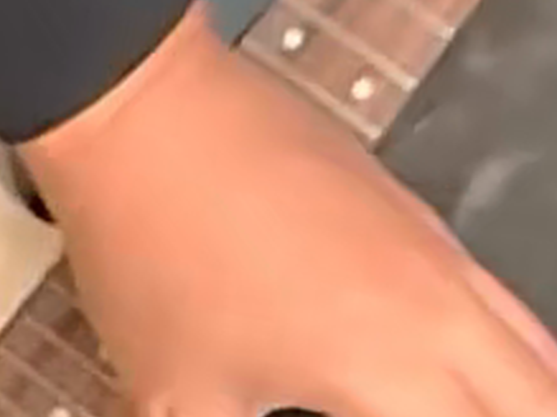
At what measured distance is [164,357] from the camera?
1.288ft

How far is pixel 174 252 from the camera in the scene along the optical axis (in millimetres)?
386

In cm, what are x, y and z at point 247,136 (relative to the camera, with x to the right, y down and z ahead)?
(-0.7, -1.8, 38.8)

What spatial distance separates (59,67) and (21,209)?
0.131 meters

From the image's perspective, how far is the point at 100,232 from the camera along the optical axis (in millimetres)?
393

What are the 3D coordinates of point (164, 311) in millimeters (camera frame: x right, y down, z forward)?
(-28, 25, 390)

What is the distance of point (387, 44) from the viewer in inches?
19.57

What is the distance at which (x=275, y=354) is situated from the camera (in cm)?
38.3

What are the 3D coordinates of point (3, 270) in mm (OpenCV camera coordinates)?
(-86, 19, 499)

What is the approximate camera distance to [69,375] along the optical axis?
1.576ft

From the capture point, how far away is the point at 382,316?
37.7 cm

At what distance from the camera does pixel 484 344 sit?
0.388 meters

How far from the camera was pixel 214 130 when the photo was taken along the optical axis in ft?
1.272
